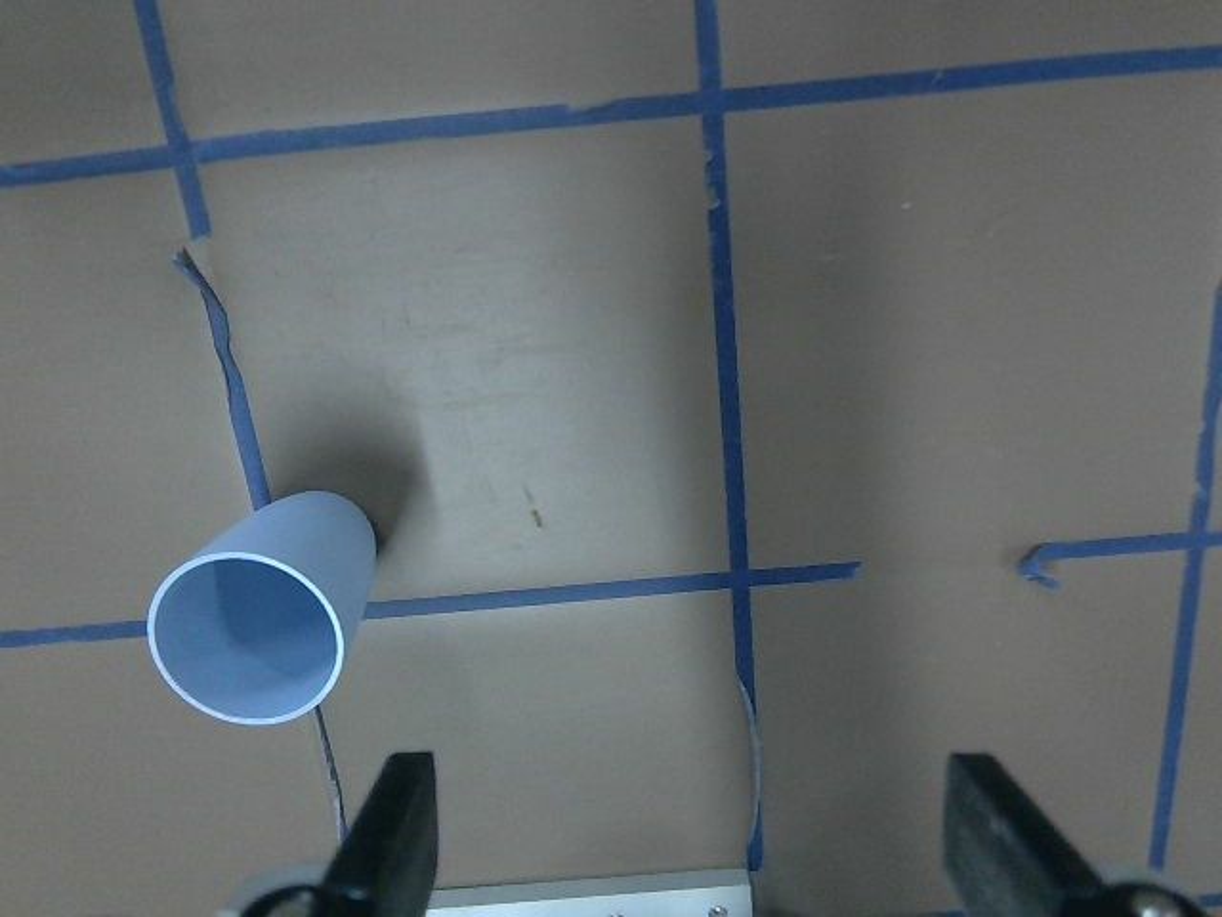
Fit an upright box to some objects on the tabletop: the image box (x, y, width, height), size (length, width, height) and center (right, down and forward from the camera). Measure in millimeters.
light blue cup: [147, 491, 229, 235]; [79, 78, 103]; [-150, 60, 415] mm

